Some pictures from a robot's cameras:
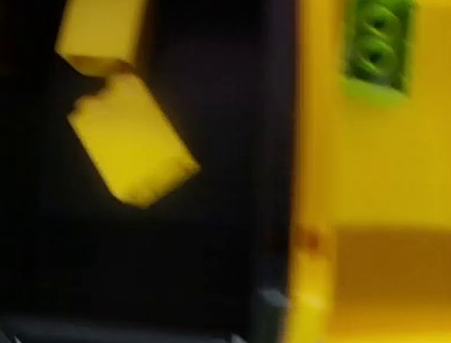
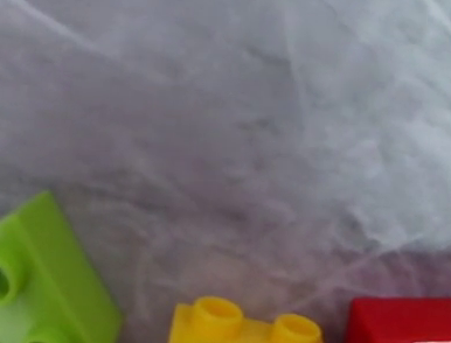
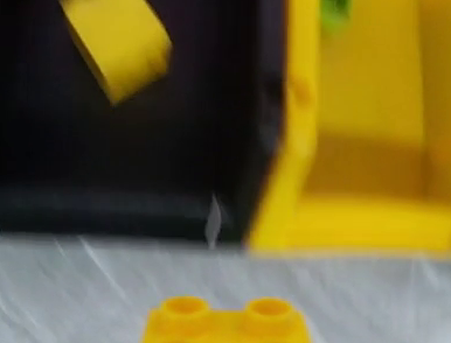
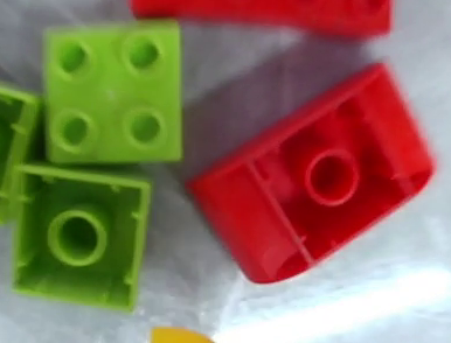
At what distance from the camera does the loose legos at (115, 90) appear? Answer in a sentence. From the lens, the loose legos at (115, 90) is about 10.8 cm away.
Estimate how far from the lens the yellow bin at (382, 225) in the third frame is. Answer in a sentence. In camera coordinates, the yellow bin at (382, 225) in the third frame has a depth of 20.7 cm.
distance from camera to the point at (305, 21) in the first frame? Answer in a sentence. In camera coordinates, the point at (305, 21) in the first frame has a depth of 14.0 cm.
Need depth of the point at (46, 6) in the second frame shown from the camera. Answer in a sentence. As far as I can tell, the point at (46, 6) in the second frame shown is 8.6 cm from the camera.
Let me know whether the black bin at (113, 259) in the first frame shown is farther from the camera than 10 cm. Yes.
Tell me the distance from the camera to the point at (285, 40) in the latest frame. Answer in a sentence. From the lens, the point at (285, 40) in the latest frame is about 13.0 cm away.
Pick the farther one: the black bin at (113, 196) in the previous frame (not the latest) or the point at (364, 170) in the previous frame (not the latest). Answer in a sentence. Of the black bin at (113, 196) in the previous frame (not the latest) and the point at (364, 170) in the previous frame (not the latest), the one sitting further away is the point at (364, 170) in the previous frame (not the latest).
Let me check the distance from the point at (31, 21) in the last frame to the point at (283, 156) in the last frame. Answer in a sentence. As the crow flies, the point at (31, 21) in the last frame to the point at (283, 156) in the last frame is 7.7 cm.
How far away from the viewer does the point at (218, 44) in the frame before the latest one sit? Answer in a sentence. The z-distance from the camera to the point at (218, 44) in the frame before the latest one is 23.9 cm.
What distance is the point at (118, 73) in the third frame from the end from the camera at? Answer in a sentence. Along the camera's viewing axis, the point at (118, 73) in the third frame from the end is 8.9 cm out.
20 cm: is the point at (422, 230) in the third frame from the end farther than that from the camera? No.
